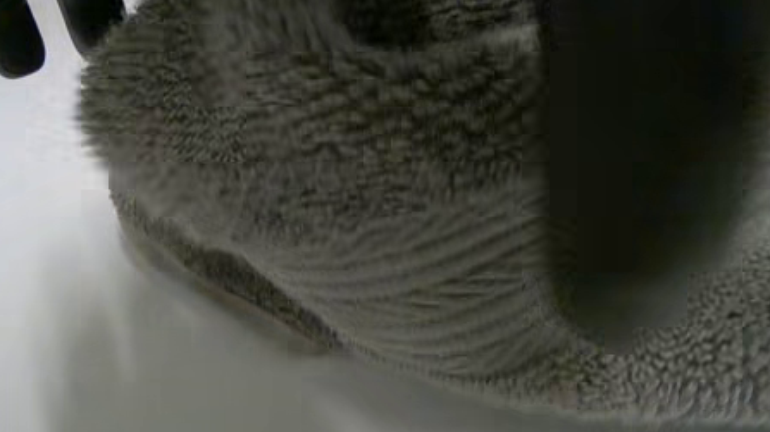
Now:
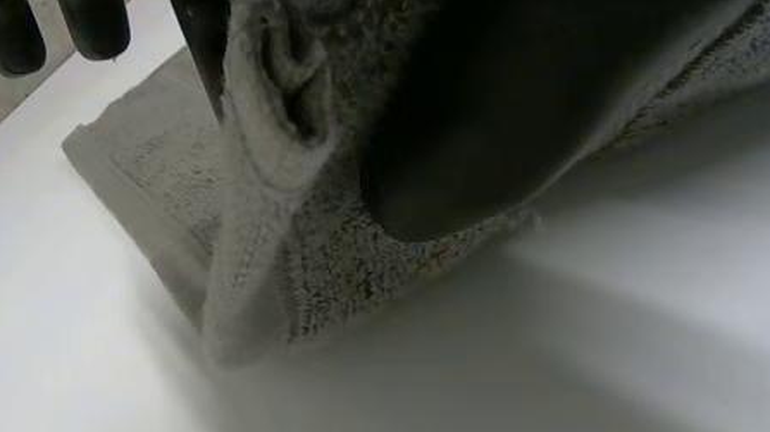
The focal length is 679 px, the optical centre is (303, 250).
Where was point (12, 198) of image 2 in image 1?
out of view
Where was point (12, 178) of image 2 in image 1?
out of view
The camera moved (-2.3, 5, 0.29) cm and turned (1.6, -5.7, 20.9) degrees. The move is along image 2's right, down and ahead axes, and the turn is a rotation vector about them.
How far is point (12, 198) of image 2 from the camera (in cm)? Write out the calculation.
Same point in image 1: out of view, so can't triangulate
Depth ≈ 48.0 cm
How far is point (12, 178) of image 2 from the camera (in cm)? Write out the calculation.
Same point in image 1: out of view, so can't triangulate
Depth ≈ 51.1 cm
